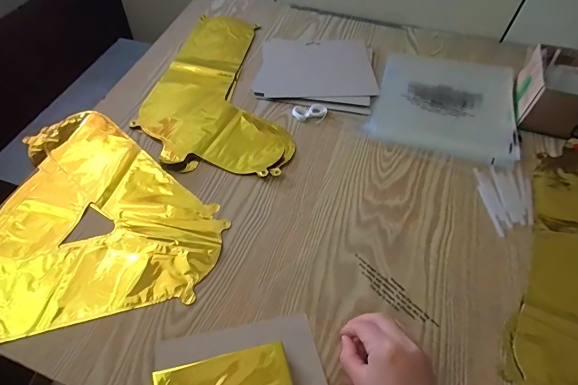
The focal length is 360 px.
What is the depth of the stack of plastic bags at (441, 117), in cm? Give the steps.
Edge pixels: (365, 125), (519, 147)
Actual size ≈ 25.5 cm
Size in pixels = √((519 − 365)² + (147 − 125)²) = 156 px
Distance from the camera = focal length × actual size / size in pixels = 360 × 25.5 / 156 = 58.8 cm
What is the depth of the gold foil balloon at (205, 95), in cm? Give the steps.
Edge pixels: (130, 127), (281, 127)
Actual size ≈ 26.1 cm
Size in pixels = 281 − 130 = 151 px
Distance from the camera = focal length × actual size / size in pixels = 360 × 26.1 / 151 = 62.2 cm
